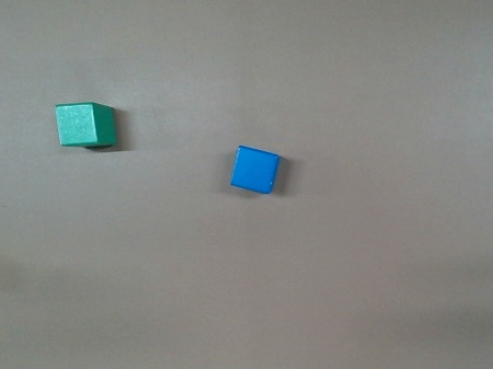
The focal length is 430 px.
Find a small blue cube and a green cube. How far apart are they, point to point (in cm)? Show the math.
Small blue cube: pixel (254, 171), depth ~ 51.0 cm
Green cube: pixel (84, 124), depth ~ 51.5 cm
Difference in the image plane ~ 21.7 cm
Depth difference = 51.5 - 51.0 = 0.5 cm
Total distance = sqrt(difference in the image plane**2 + depth difference**2) = sqrt(21.7**2 + 0.5**2) = 21.7 cm
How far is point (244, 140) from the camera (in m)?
0.557
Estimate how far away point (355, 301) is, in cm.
58.6
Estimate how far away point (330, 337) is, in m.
0.597
